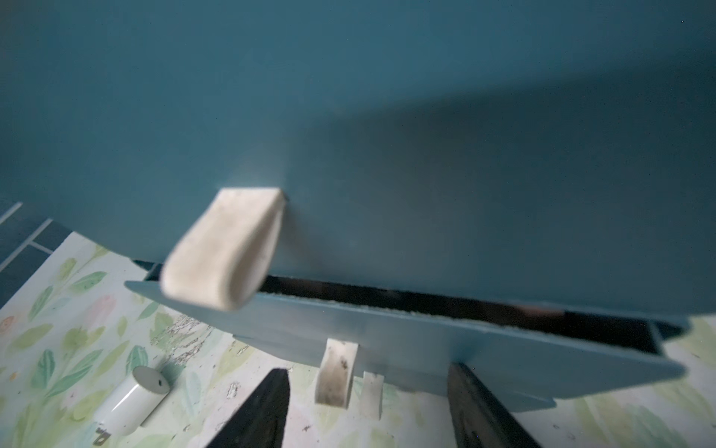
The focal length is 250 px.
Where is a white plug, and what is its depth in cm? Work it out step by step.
Location: (131, 399)
Endpoints: (110, 393), (141, 422)
Size in the image = √((141 − 110)² + (422 − 393)²) = 42 px
Real size ≈ 3.3 cm
Distance from the camera = focal length × real size ÷ size in the image = 250 × 3.3 ÷ 42 = 19.6 cm
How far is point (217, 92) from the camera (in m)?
0.03
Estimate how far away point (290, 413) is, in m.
0.20
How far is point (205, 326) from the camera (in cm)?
25.6
